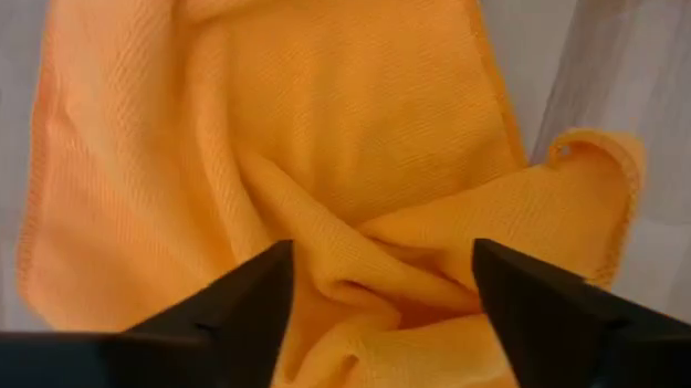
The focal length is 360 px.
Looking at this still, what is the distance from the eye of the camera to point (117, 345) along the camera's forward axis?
0.123ft

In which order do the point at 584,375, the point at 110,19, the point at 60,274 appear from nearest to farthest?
the point at 584,375 → the point at 110,19 → the point at 60,274

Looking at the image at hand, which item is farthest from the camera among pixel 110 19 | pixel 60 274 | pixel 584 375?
pixel 60 274

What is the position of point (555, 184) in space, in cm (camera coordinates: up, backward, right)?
(0.4, -13.9, 8.2)

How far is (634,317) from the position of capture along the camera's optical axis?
0.197 feet

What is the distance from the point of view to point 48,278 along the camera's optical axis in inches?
6.53

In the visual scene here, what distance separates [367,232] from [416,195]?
3.3 cm

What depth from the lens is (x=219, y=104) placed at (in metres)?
0.149

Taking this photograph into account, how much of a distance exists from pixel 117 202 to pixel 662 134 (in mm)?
254

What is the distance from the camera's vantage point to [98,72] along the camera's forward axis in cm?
13.9

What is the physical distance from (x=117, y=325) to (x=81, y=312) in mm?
19

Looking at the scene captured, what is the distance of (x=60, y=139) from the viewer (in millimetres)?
155

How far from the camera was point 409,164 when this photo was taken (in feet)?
0.535

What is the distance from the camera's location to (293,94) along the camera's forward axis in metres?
0.154

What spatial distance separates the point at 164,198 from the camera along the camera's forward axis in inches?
5.88

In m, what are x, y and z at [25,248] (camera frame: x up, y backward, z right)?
(-0.025, -0.164, -0.146)

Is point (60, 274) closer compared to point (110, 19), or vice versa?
point (110, 19)

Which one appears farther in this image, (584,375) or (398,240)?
(398,240)

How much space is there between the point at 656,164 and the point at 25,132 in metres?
0.291

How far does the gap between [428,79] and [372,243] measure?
0.249 ft

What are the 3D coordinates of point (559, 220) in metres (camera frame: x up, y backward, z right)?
(-0.010, -0.136, 0.082)

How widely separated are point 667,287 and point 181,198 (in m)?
0.249
